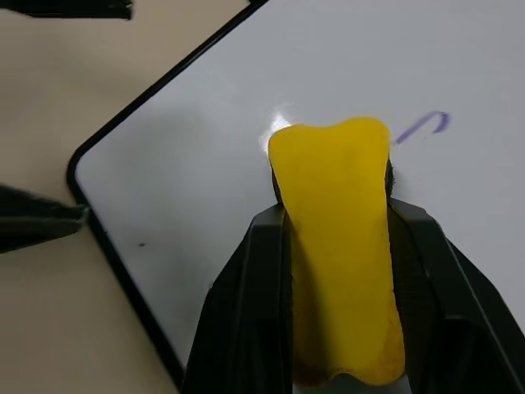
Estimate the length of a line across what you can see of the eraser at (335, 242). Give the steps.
True size ≈ 6.2 cm
Opposite edges: (327, 127), (345, 374)
Apparent size = √((345 − 327)² + (374 − 127)²) = 248 px
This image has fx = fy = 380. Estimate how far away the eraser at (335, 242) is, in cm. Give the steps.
Depth = focal length × true size ÷ apparent size = 380 × 6.2 ÷ 248 = 9.5 cm
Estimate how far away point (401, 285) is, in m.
0.08
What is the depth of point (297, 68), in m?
0.14
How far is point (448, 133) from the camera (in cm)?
12.0
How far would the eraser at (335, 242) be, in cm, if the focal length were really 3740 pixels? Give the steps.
Depth = focal length × true size ÷ apparent size = 3740 × 6.2 ÷ 248 = 93.5 cm
